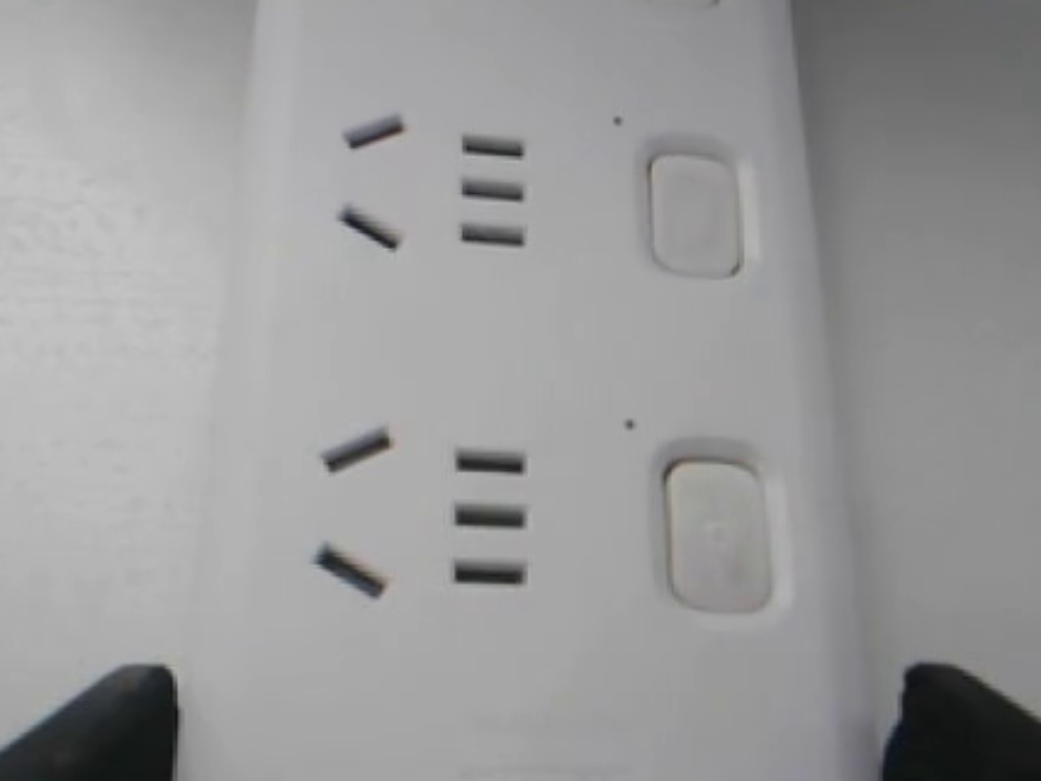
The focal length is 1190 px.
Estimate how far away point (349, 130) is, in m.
0.13
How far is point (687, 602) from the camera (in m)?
0.12
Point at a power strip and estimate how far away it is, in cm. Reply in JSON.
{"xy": [526, 767], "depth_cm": 10.7}
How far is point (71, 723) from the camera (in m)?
0.10
